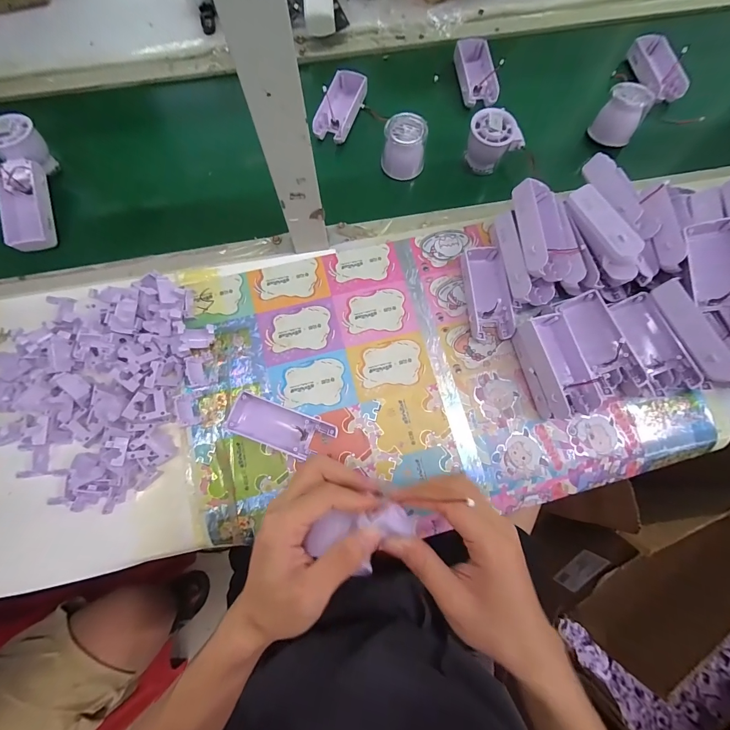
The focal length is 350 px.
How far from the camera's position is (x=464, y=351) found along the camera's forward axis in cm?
41.0

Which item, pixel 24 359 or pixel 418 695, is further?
pixel 24 359

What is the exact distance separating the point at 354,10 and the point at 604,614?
108.7cm

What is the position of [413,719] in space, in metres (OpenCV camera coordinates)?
(0.037, 0.275, 0.271)

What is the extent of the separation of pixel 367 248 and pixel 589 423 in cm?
32.8

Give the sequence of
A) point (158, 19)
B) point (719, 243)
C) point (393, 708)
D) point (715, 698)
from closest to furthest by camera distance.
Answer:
point (393, 708) < point (719, 243) < point (158, 19) < point (715, 698)

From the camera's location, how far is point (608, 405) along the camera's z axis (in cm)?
39.6

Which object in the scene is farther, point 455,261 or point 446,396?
point 455,261

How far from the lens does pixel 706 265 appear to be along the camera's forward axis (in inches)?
14.27

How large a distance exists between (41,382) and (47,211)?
0.226 meters

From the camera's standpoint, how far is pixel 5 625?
0.605 metres

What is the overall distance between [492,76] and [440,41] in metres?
0.113

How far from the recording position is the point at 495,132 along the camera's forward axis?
44.1 cm

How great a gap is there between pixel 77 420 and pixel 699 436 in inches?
26.78

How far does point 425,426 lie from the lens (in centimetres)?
38.7

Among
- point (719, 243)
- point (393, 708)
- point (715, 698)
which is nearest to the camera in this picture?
point (393, 708)

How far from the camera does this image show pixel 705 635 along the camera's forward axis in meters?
0.479

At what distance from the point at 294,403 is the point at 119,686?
1.638ft

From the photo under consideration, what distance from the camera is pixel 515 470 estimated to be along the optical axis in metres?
0.379

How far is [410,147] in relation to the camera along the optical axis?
45.1 cm

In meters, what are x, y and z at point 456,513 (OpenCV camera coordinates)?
(0.061, 0.100, 0.235)

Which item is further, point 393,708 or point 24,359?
point 24,359

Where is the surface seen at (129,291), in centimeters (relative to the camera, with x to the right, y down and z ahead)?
(-25.7, -8.0, 38.0)
